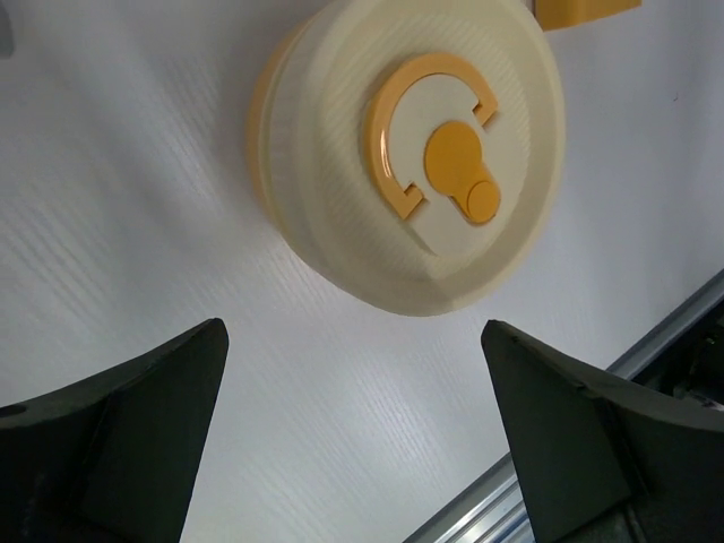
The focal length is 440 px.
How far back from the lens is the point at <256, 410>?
In this image, the depth of the point at <256, 410> is roughly 23.1 cm.

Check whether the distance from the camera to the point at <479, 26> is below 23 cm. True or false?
True

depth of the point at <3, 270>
The camera depth at the point at <3, 270> is 16.3 cm.

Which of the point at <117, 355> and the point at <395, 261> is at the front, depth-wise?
Looking at the point at <117, 355> and the point at <395, 261>, the camera sits closer to the point at <395, 261>.

